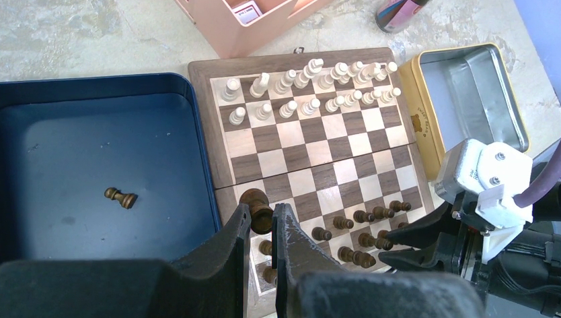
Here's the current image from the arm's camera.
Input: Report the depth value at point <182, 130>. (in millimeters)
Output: 325 millimeters
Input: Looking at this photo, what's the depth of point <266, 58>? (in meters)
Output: 0.349 meters
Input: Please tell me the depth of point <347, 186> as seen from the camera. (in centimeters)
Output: 35.8 centimeters
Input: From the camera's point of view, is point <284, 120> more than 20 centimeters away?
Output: yes
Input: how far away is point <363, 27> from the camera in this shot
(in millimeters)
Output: 439 millimeters
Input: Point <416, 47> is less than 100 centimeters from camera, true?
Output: yes
